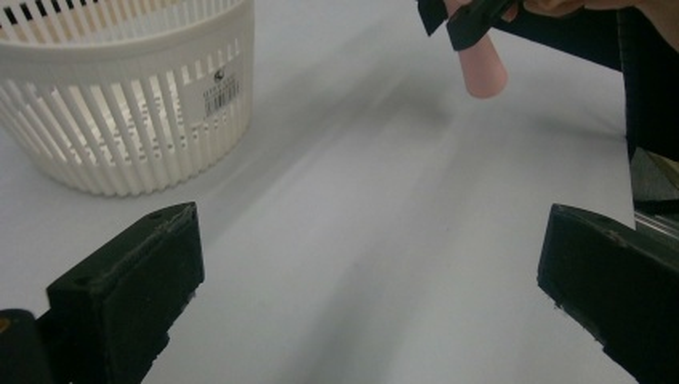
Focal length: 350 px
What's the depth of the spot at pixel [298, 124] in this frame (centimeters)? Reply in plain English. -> Measured from the camera, the spot at pixel [298, 124] is 29.0 cm away.
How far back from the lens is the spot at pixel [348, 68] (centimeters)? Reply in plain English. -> Seen from the camera, the spot at pixel [348, 68] lies at a depth of 36.4 cm.
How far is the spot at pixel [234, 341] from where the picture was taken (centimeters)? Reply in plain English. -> In camera coordinates, the spot at pixel [234, 341] has a depth of 17.1 cm.
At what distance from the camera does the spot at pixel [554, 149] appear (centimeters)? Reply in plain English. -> The spot at pixel [554, 149] has a depth from the camera of 32.4 cm.
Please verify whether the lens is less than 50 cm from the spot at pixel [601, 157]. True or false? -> True
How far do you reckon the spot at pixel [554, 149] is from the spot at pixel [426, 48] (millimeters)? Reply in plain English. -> The real-world distance between the spot at pixel [554, 149] and the spot at pixel [426, 48] is approximately 191 mm.
